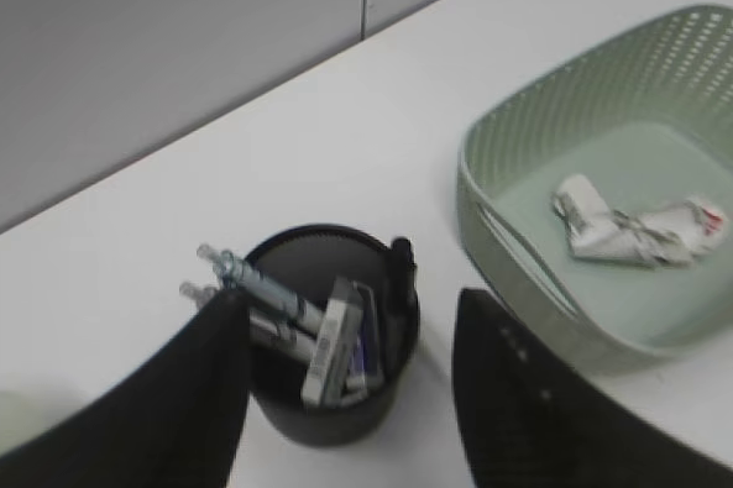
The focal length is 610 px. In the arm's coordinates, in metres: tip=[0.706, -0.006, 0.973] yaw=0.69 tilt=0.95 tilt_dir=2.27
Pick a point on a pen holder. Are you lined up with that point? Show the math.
Pen holder: at (323, 428)
Going straight down, the gripper lands at: (348, 481)
Error right in the image ≈ -0.010 m
Error up in the image ≈ 0.011 m
Image right, in the arm's axes = (cos(yaw), sin(yaw)) = (cos(0.69), sin(0.69)) = (0.771, 0.637)
Image up, in the arm's axes = (-sin(yaw), cos(yaw)) = (-0.637, 0.771)
Move = error right × image right + error up × image up = -0.010 × (0.771, 0.637) + 0.011 × (-0.637, 0.771) = (-0.015, 0.002) m
New position = tip + move = (0.706, -0.006) + (-0.015, 0.002) = (0.691, -0.004) m
Distance to move = √((-0.015)² + 0.002²) = 0.015 m
Lined up (within 0.02 m)? 0.015 < 0.02, so yes
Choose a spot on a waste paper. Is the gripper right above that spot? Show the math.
Waste paper: at (634, 230)
Going straight down, the gripper lands at: (348, 481)
Error right in the image ≈ 0.162 m
Error up in the image ≈ 0.127 m
Image right, in the arm's axes = (cos(yaw), sin(yaw)) = (cos(0.69), sin(0.69)) = (0.771, 0.637)
Image up, in the arm's axes = (-sin(yaw), cos(yaw)) = (-0.637, 0.771)
Move = error right × image right + error up × image up = 0.162 × (0.771, 0.637) + 0.127 × (-0.637, 0.771) = (0.044, 0.201) m
New position = tip + move = (0.706, -0.006) + (0.044, 0.201) = (0.750, 0.195) m
Distance to move = √(0.044² + 0.201²) = 0.206 m
Lined up (within 0.02 m)? 0.206 ≥ 0.02, so no
